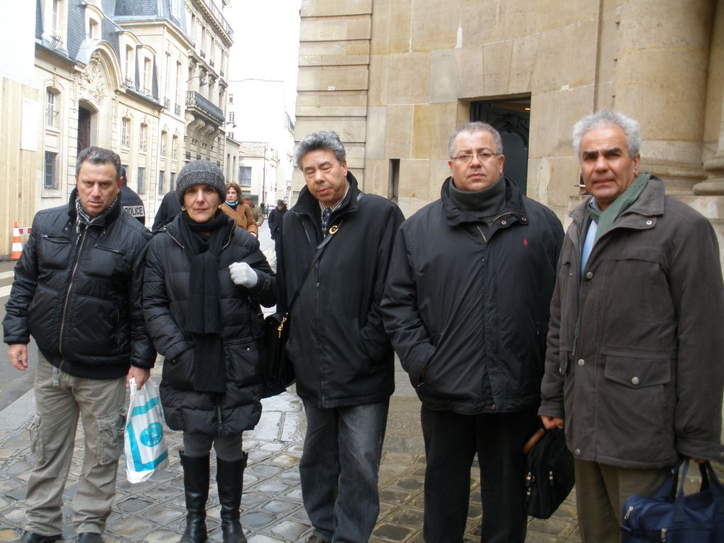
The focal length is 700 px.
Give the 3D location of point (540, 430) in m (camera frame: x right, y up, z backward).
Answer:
(0.81, -0.72, -3.18)

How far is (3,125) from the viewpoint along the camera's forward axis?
21.7 meters

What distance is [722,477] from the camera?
4.36 metres

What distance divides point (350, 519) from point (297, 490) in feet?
3.04

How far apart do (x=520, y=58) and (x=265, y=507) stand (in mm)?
6216

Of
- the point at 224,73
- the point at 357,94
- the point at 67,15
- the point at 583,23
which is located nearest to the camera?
the point at 583,23

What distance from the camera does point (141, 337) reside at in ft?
12.3

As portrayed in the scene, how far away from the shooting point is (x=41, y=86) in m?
28.2

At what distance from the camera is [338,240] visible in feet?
11.8

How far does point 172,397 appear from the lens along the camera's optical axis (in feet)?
12.0

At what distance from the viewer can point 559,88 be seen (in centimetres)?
779

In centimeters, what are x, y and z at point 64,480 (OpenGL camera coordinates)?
(-159, -111, -375)

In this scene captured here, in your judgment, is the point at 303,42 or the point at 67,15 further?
the point at 67,15

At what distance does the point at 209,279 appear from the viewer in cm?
356

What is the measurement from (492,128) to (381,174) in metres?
6.82

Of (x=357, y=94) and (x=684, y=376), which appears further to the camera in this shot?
(x=357, y=94)

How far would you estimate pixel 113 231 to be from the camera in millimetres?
3727

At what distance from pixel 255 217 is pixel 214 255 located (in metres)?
14.5

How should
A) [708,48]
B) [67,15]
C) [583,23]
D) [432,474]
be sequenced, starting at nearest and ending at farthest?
[432,474]
[708,48]
[583,23]
[67,15]

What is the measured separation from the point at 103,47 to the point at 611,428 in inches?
1402

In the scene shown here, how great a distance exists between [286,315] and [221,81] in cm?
6286

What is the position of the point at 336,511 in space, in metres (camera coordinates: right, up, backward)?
(-0.14, -1.26, -3.71)

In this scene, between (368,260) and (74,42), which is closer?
(368,260)
